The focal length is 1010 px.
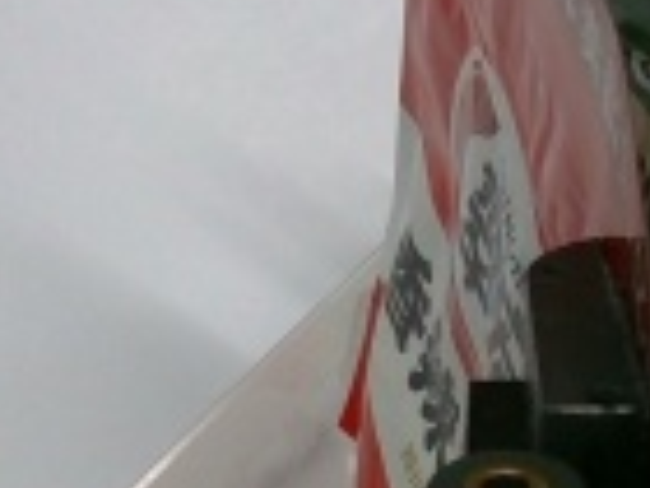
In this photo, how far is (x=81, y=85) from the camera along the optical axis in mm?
406

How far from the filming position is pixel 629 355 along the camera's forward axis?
8.5cm

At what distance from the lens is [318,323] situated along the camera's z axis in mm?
292

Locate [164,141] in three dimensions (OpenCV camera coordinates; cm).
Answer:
(-5.7, -3.8, 39.2)

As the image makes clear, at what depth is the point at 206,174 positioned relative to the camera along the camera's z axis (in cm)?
38.4

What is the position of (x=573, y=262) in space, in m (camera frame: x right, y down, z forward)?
(0.027, 0.002, 0.107)

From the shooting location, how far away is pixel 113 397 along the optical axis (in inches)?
13.13

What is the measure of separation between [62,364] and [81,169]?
0.078 m

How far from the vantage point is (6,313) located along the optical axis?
0.349 m

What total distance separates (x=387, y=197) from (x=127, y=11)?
0.443 ft

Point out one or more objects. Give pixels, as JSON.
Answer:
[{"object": "thin red film", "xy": [517, 53]}]

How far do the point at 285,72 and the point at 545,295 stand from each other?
0.328 metres

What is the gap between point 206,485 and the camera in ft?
0.960

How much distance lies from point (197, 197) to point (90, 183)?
3.7 centimetres

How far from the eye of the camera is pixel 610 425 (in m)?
0.077
